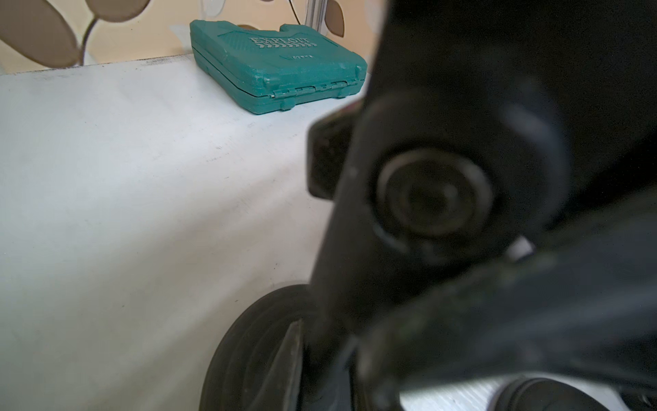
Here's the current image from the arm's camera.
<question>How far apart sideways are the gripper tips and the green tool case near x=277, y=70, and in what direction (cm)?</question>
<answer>left: 6.6 cm</answer>
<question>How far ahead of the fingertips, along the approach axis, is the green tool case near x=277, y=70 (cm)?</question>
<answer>about 28.1 cm</answer>
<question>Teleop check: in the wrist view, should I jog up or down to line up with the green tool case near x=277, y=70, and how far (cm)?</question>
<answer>up: 10.0 cm</answer>
